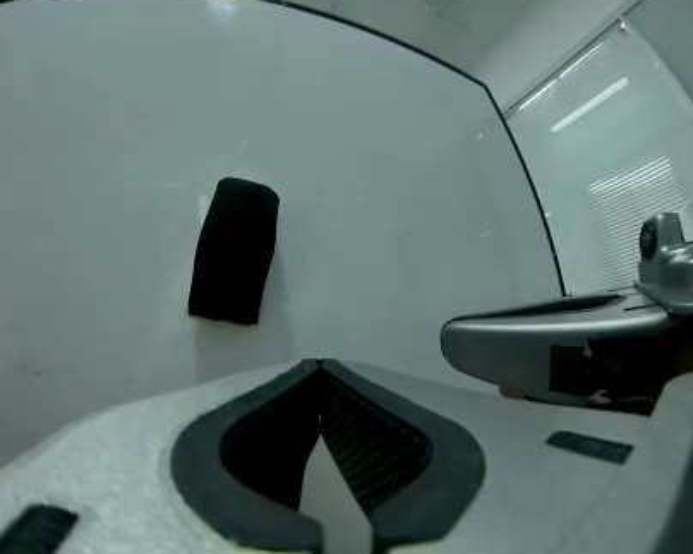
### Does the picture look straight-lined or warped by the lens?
It looks warped, with straight edges bending into curves as in a wide-angle lens.

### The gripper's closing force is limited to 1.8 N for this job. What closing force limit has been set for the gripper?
1.8 N

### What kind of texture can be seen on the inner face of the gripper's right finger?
It has a dark surface covered with rows of small dots or bumps.

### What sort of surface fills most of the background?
A smooth, glossy whiteboard-like panel

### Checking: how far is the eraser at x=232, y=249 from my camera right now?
18.4 cm.

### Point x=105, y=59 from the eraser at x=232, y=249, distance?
29.0 cm.

